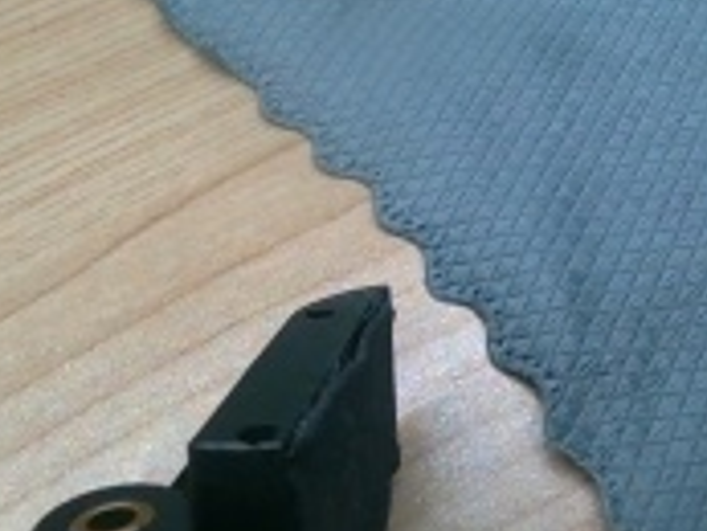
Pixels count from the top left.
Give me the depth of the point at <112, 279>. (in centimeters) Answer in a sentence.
Along the camera's viewing axis, the point at <112, 279> is 13.1 cm out.

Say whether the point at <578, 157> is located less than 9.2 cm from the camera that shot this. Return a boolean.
false

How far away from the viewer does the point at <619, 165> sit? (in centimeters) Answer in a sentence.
The point at <619, 165> appears at a camera distance of 12.8 cm.

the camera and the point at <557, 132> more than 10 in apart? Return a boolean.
false

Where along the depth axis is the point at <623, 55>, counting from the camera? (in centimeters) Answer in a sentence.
Looking through the camera, the point at <623, 55> is about 14.0 cm away.

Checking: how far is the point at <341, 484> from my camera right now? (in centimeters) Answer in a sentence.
Looking through the camera, the point at <341, 484> is about 7.8 cm away.

